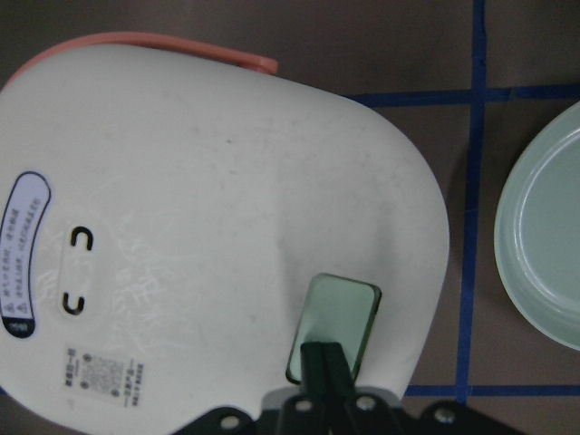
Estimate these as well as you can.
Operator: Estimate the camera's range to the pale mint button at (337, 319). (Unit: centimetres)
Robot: 14.7 centimetres
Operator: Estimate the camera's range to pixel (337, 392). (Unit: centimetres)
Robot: 12.4 centimetres
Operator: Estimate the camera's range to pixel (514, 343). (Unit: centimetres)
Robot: 33.8 centimetres
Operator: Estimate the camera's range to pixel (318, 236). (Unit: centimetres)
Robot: 14.1 centimetres
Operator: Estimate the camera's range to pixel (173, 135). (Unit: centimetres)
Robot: 13.8 centimetres
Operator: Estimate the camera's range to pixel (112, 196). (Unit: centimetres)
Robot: 14.2 centimetres
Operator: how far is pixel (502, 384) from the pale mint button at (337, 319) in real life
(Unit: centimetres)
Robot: 27.5 centimetres
